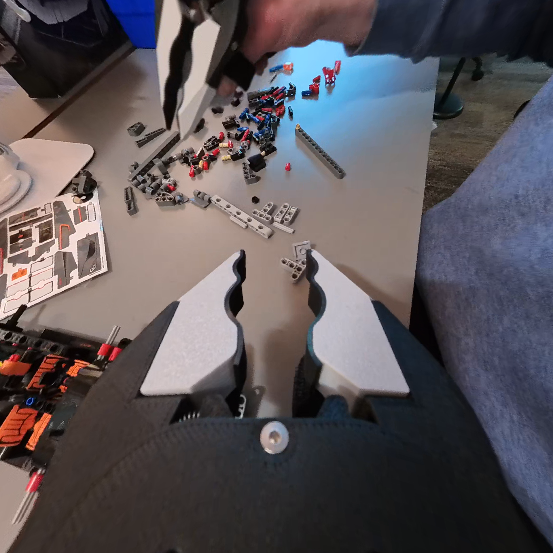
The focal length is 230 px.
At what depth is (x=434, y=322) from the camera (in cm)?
18.8

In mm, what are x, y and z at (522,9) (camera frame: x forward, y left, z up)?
(223, -236, 257)

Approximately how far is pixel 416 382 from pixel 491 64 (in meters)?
2.60

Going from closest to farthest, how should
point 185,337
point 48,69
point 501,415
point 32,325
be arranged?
point 185,337
point 501,415
point 32,325
point 48,69

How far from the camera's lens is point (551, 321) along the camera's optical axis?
0.407 feet

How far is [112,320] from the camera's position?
213 mm

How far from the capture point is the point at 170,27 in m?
0.21

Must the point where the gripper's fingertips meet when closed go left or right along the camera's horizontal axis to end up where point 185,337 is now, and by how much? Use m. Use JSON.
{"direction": "left", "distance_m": 0.031}

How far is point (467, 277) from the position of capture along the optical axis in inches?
6.79

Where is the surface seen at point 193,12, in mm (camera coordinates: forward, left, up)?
(210, 75, 239)

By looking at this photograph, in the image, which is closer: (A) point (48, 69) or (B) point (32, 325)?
(B) point (32, 325)

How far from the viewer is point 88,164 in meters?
0.33

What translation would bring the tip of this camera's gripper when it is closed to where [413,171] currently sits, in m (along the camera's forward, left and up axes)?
(0.104, -0.150, 0.100)

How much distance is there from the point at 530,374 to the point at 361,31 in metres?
0.34

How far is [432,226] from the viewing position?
0.22 m

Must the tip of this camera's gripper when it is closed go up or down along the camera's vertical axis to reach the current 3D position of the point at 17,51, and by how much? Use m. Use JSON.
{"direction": "up", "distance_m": 0.341}

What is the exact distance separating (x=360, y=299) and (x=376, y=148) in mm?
259

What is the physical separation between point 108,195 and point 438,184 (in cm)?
144.1

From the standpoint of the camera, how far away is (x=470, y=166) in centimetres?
123.2

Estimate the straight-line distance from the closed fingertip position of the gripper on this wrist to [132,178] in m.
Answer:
0.25

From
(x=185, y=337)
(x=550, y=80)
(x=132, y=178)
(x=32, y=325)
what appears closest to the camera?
(x=185, y=337)

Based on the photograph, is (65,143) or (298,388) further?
(65,143)

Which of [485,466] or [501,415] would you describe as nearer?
[485,466]

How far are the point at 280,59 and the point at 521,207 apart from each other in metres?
0.44

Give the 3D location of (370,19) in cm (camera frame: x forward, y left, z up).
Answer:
(23.5, -9.5, 26.0)

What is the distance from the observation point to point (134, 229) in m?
0.26

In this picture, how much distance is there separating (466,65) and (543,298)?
2.44 meters
